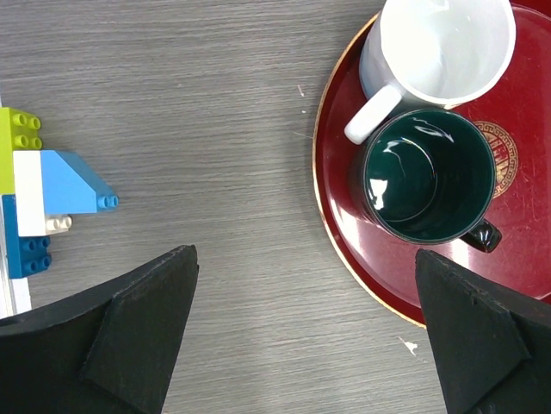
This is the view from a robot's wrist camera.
Report the distance the dark teal mug near (424, 172) lies ahead of the fingertips along the gripper's heading. Report lengths in meters. 0.144
Are my finger tips less than 0.1 metres off from the white mug near (439, 43)? no
Advance the TCP 0.07 metres along its approach direction: would it remain short of the gold emblem near (500, 141)? yes
Does reaching the dark teal mug near (424, 172) mean moving the hand left or right? right
How far is the gold emblem near (500, 141) laterally from where the fingertips are in meters? Count right as positive. +0.170
